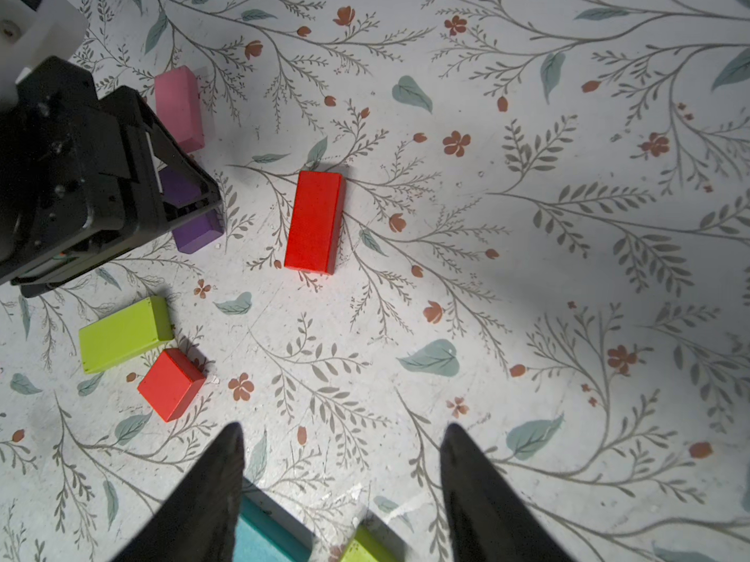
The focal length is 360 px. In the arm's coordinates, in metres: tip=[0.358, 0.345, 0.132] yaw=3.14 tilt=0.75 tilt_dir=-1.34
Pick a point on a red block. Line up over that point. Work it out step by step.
Red block: pixel (313, 237)
Going straight down, the gripper lands at: (391, 389)
Gap right in the picture: about -0.044 m
Gap up in the picture: about 0.083 m
Picture right, in the arm's axes = (cos(yaw), sin(yaw)) = (cos(3.14), sin(3.14)) = (-1.000, 0.002)
Picture up, in the arm's axes = (-sin(yaw), cos(yaw)) = (-0.002, -1.000)
Move = gap right * picture right + gap up * picture up = -0.044 * (-1.000, 0.002) + 0.083 * (-0.002, -1.000) = (0.044, -0.083) m
New position = tip + move = (0.358, 0.345) + (0.044, -0.083) = (0.402, 0.262) m
Distance to move = sqrt(0.044^2 + (-0.083)^2) = 0.094 m
Lined up before moving (within 0.02 m)? 0.094 >= 0.02, so no
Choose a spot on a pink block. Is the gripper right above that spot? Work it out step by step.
Pink block: pixel (176, 86)
Going straight down, the gripper lands at: (391, 389)
Gap right in the picture: about -0.154 m
Gap up in the picture: about 0.198 m
Picture right, in the arm's axes = (cos(yaw), sin(yaw)) = (cos(3.14), sin(3.14)) = (-1.000, 0.002)
Picture up, in the arm's axes = (-sin(yaw), cos(yaw)) = (-0.002, -1.000)
Move = gap right * picture right + gap up * picture up = -0.154 * (-1.000, 0.002) + 0.198 * (-0.002, -1.000) = (0.154, -0.198) m
New position = tip + move = (0.358, 0.345) + (0.154, -0.198) = (0.512, 0.147) m
Distance to move = sqrt(0.154^2 + (-0.198)^2) = 0.251 m
Lined up (within 0.02 m)? 0.251 >= 0.02, so no
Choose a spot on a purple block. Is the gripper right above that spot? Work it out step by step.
Purple block: pixel (208, 232)
Going straight down, the gripper lands at: (391, 389)
Gap right in the picture: about -0.119 m
Gap up in the picture: about 0.091 m
Picture right, in the arm's axes = (cos(yaw), sin(yaw)) = (cos(3.14), sin(3.14)) = (-1.000, 0.002)
Picture up, in the arm's axes = (-sin(yaw), cos(yaw)) = (-0.002, -1.000)
Move = gap right * picture right + gap up * picture up = -0.119 * (-1.000, 0.002) + 0.091 * (-0.002, -1.000) = (0.119, -0.091) m
New position = tip + move = (0.358, 0.345) + (0.119, -0.091) = (0.477, 0.254) m
Distance to move = sqrt(0.119^2 + (-0.091)^2) = 0.150 m
Lined up (within 0.02 m)? 0.150 >= 0.02, so no
